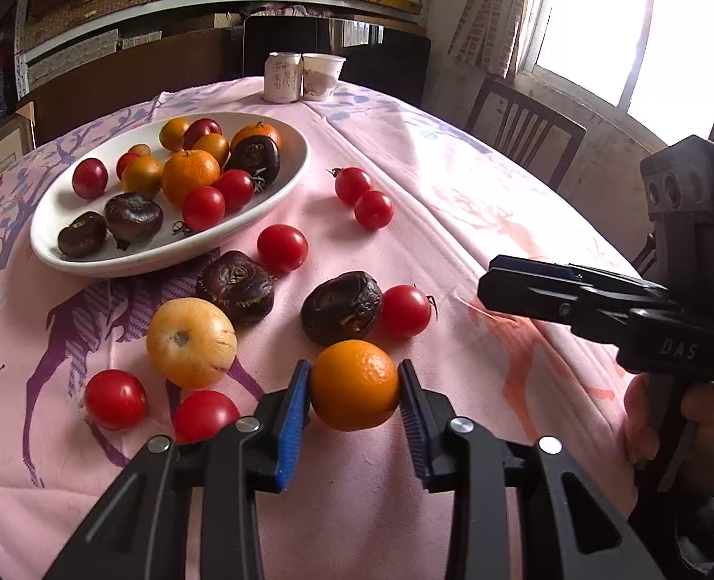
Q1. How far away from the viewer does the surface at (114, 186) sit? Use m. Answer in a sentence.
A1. From the lens, the surface at (114, 186) is about 0.204 m away.

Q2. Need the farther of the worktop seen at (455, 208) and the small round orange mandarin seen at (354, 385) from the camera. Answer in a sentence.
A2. Of the worktop seen at (455, 208) and the small round orange mandarin seen at (354, 385), the camera is farther from the worktop.

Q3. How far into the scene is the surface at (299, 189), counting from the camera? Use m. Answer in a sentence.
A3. The range from the camera to the surface at (299, 189) is 0.242 m.

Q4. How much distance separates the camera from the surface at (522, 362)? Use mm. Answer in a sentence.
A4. The estimated depth of the surface at (522, 362) from the camera is 160 mm.

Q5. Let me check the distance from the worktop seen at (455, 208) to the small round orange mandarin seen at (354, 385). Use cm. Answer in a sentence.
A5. The 3D distance between the worktop seen at (455, 208) and the small round orange mandarin seen at (354, 385) comes to 21.9 cm.

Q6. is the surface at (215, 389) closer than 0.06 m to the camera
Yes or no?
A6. No

